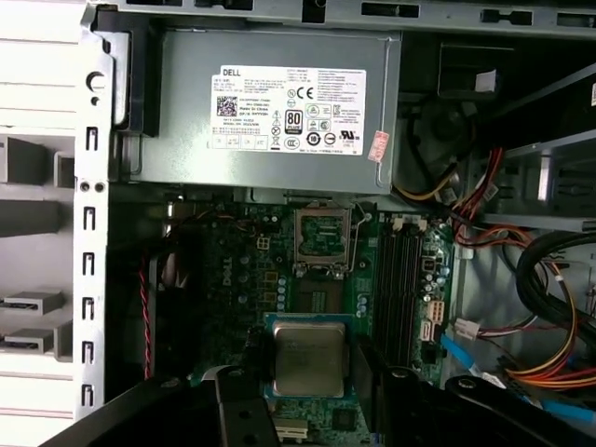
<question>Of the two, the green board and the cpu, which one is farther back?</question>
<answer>The green board.</answer>
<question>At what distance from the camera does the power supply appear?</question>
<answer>19 centimetres.</answer>
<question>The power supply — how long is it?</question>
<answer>12 centimetres.</answer>
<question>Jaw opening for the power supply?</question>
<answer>8 centimetres.</answer>
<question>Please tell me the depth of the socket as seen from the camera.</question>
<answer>33 centimetres.</answer>
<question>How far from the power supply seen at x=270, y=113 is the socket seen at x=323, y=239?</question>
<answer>16 centimetres.</answer>
